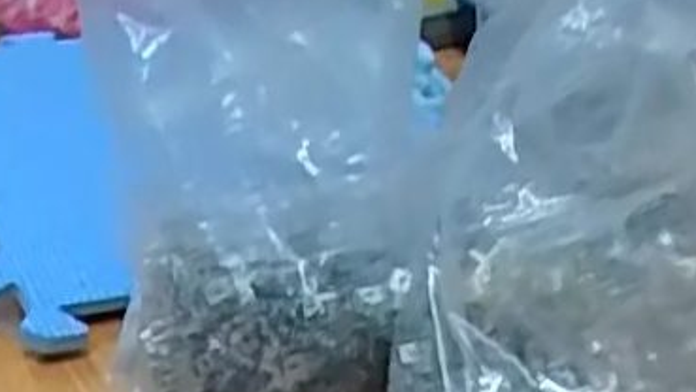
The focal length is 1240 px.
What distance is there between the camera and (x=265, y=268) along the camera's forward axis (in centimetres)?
43.0

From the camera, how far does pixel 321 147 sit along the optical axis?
17.03 inches

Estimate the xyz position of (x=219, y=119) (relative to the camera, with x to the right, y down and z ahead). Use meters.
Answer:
(-0.047, -0.028, 0.450)

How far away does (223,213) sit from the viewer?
435 millimetres

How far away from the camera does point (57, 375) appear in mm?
495

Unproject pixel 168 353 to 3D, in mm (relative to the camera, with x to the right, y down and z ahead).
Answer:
(-64, 56, 436)

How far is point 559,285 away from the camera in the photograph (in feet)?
1.391

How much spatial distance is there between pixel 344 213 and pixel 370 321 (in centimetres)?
4.2

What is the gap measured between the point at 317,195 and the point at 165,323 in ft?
0.233

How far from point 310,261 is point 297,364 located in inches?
1.43

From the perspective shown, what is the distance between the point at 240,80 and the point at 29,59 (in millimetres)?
320

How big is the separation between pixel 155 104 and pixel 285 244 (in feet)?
0.268

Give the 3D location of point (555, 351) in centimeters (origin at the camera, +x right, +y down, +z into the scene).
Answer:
(6.7, 5.0, 40.6)

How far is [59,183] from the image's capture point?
745 mm

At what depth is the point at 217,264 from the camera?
0.422 m

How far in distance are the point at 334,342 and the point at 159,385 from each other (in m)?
0.064

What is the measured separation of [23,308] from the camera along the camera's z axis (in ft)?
1.697

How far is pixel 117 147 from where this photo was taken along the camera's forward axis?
73.6cm
